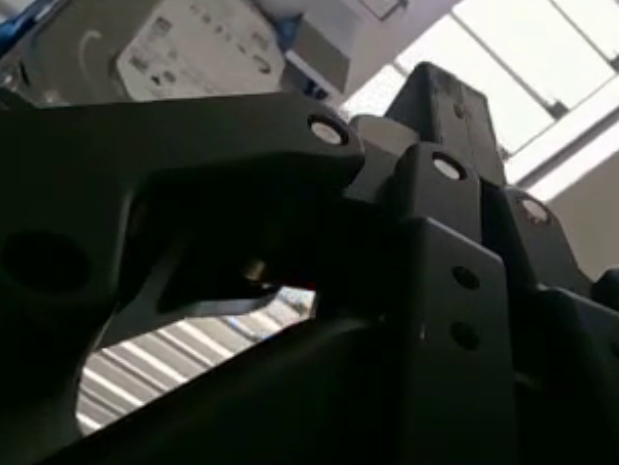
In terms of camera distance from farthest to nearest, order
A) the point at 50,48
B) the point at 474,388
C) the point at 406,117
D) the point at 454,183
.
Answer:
the point at 50,48 > the point at 406,117 > the point at 454,183 > the point at 474,388

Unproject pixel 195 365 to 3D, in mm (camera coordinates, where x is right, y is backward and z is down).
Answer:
(-70, -540, 83)

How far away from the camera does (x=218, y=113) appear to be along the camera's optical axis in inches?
4.09

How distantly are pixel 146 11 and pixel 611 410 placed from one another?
0.266 m

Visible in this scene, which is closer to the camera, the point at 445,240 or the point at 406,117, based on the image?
the point at 445,240

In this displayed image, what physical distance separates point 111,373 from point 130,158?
0.483 meters

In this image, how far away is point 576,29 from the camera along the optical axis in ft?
1.215

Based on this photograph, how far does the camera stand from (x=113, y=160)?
0.089 m

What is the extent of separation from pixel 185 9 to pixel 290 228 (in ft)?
0.791

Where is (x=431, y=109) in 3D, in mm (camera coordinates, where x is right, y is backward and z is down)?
(21, -140, -22)

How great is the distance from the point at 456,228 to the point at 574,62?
1.017 feet

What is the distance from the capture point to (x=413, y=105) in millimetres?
147

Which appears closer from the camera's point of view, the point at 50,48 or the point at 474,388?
the point at 474,388

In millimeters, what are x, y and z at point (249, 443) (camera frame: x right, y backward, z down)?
(-5, -72, 18)

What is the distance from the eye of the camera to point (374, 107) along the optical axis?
41.1 cm

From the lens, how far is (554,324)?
93 mm

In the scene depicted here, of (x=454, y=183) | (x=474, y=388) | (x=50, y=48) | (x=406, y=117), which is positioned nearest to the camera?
(x=474, y=388)

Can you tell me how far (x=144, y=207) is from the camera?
0.091m

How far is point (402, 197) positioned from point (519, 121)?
0.316m

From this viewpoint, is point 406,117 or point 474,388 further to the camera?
point 406,117

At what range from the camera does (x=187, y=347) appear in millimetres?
531

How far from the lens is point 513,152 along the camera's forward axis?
0.417 meters

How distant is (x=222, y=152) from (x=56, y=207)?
2.3cm
